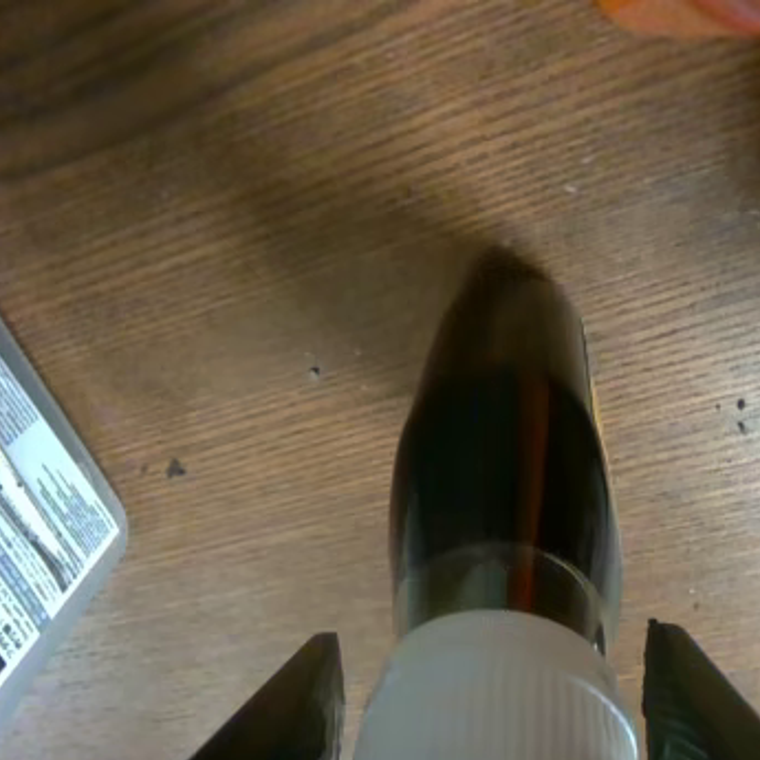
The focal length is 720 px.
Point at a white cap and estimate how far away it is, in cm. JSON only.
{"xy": [494, 714], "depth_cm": 6.7}
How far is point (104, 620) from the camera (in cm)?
21.5
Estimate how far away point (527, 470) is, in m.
0.096
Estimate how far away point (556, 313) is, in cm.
14.1
